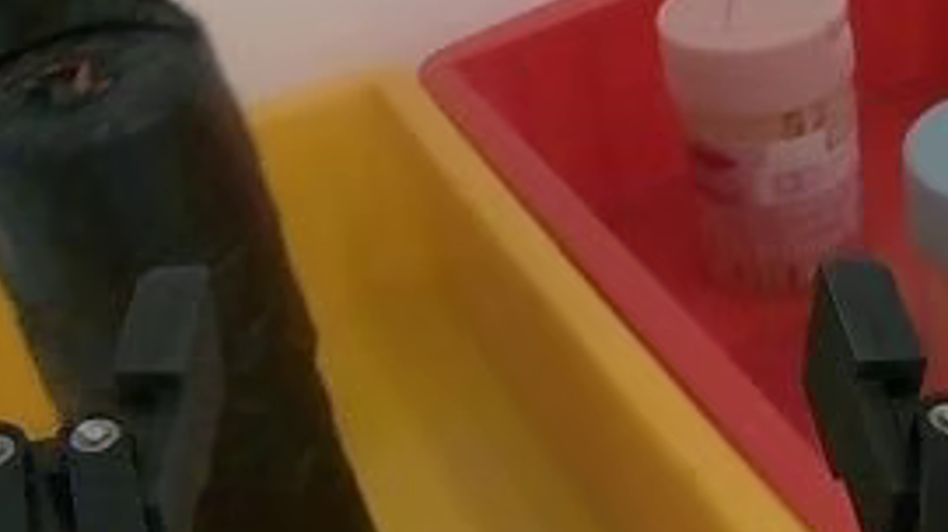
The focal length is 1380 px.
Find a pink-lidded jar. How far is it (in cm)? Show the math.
Pixel: (757, 40)
Endpoints: (686, 135), (853, 118)
Size in pixels = sqrt((853 - 686)**2 + (135 - 118)**2) = 168 px
Actual size ~ 4.7 cm
Distance from the camera = focal length * actual size / size in pixels = 1380 * 4.7 / 168 = 38.6 cm
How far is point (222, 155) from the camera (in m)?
0.234
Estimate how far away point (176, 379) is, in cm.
15.9
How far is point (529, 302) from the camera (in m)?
0.338
